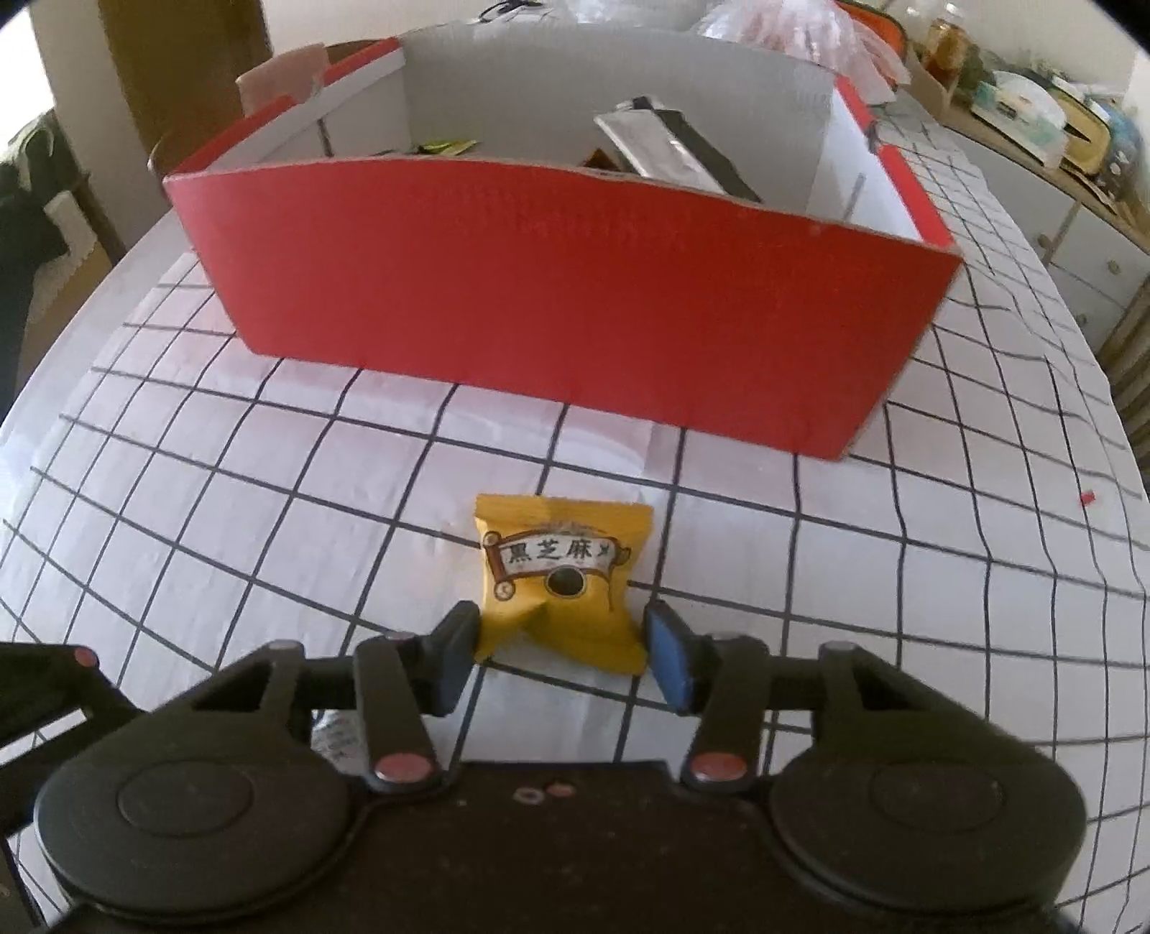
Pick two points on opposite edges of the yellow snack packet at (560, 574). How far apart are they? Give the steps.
Actual span: about 4.2 cm
Edges: (557, 650), (564, 499)
Apparent span = sqrt((564 - 557)^2 + (650 - 499)^2) = 151 px
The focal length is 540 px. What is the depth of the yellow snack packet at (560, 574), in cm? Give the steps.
Depth = focal length * actual span / apparent span = 540 * 4.2 / 151 = 15.0 cm
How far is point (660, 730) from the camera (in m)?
0.151
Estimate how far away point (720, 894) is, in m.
0.038
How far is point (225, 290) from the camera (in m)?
0.189
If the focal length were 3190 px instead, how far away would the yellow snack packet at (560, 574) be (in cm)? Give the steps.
Depth = focal length * actual span / apparent span = 3190 * 4.2 / 151 = 88.7 cm
